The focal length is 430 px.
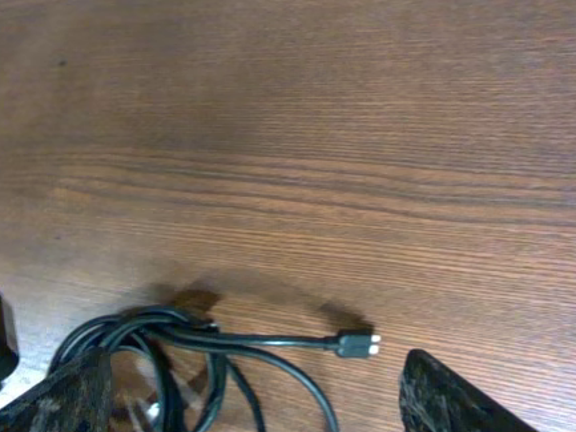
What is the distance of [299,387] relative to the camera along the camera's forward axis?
26.2cm

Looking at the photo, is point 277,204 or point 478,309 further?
point 277,204

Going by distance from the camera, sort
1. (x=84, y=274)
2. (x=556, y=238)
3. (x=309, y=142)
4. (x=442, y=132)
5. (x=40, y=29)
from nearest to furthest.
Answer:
(x=556, y=238), (x=442, y=132), (x=309, y=142), (x=84, y=274), (x=40, y=29)

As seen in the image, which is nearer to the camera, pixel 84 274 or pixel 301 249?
pixel 301 249

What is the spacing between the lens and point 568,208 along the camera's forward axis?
236mm

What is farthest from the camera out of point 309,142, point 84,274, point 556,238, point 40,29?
point 40,29

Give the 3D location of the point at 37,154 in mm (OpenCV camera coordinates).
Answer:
(-206, -50, 340)

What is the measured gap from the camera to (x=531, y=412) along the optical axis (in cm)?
23.0

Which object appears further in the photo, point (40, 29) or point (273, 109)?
point (40, 29)

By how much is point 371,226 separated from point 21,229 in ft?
0.91

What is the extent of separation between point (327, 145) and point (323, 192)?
3.0 cm

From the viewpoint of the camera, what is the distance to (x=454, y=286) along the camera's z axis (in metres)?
0.25

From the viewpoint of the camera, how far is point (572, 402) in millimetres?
226

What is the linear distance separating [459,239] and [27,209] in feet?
1.05

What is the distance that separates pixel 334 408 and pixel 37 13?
0.39m

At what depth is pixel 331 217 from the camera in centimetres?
26.9

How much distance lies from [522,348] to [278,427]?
14.4 centimetres

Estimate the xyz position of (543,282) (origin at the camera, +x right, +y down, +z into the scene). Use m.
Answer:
(0.134, 0.035, 0.235)

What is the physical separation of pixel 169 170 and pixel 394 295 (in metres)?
0.17

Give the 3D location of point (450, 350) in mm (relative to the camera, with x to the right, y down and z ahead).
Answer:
(89, 74, 243)

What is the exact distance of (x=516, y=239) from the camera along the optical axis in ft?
0.79

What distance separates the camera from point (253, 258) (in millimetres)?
279

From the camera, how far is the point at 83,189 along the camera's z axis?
12.73 inches
